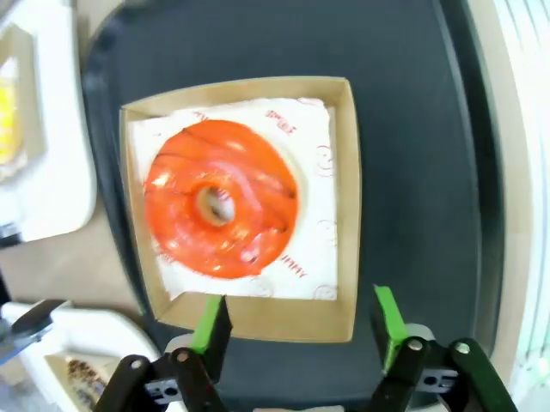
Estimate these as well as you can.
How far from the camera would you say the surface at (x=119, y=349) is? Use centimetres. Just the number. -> 25.9
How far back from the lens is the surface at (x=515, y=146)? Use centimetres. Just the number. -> 14.9
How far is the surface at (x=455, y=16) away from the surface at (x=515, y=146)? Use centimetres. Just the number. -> 8.7
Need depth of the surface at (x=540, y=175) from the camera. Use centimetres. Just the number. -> 14.8
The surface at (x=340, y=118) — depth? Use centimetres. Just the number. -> 15.8
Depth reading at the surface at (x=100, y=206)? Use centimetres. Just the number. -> 23.1
